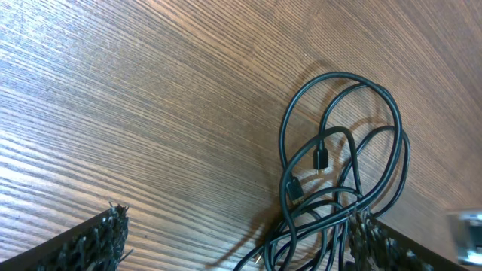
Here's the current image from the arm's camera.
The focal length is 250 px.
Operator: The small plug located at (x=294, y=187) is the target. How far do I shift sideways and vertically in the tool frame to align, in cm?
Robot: right 5.5; down 8.6
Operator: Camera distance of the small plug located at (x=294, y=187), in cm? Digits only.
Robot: 25.3
